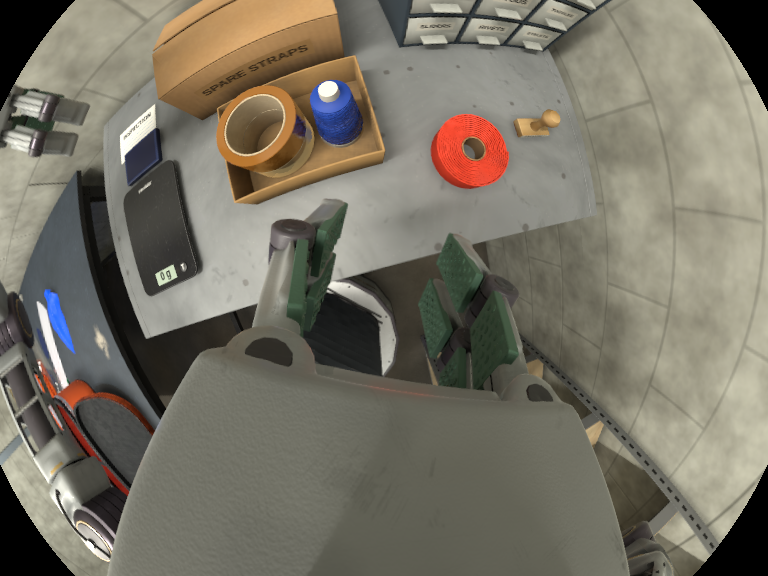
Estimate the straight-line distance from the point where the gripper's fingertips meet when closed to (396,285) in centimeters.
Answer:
114.9

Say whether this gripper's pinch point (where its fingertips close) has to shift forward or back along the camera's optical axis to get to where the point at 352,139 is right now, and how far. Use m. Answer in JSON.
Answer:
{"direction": "forward", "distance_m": 0.176}

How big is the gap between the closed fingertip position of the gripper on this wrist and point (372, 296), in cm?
89.0

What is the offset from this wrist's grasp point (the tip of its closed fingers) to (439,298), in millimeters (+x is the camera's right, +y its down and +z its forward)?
(28, 14, 3)

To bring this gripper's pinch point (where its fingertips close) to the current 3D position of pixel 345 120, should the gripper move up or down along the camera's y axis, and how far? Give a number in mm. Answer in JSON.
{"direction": "up", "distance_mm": 184}

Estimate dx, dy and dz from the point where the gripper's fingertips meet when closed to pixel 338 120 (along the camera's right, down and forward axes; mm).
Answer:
(-52, -179, 110)

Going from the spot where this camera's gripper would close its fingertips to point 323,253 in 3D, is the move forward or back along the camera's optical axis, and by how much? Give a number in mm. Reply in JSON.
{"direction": "back", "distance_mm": 35}

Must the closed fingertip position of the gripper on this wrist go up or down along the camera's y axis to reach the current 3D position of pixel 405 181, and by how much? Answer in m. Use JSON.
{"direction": "up", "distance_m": 0.145}

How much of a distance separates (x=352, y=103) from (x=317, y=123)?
2.19 inches

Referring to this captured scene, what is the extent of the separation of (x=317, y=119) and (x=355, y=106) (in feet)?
0.153

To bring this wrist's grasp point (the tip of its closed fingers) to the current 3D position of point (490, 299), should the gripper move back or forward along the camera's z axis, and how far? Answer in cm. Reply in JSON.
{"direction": "back", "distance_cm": 4.2}

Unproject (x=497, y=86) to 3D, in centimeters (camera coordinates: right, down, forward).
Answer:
(18.9, -33.6, 30.1)

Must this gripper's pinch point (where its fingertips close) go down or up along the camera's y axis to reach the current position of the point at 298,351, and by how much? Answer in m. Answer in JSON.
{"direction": "down", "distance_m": 0.019}

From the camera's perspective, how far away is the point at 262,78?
0.259 metres

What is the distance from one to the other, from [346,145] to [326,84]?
123mm

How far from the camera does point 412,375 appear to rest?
1.426m

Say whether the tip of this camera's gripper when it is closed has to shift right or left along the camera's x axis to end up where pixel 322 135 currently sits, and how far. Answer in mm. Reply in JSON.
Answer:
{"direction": "left", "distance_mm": 83}

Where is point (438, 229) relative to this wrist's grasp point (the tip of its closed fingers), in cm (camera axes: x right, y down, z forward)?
(7.9, -7.8, 23.6)

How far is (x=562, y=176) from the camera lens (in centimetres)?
34.5

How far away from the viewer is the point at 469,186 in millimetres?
324
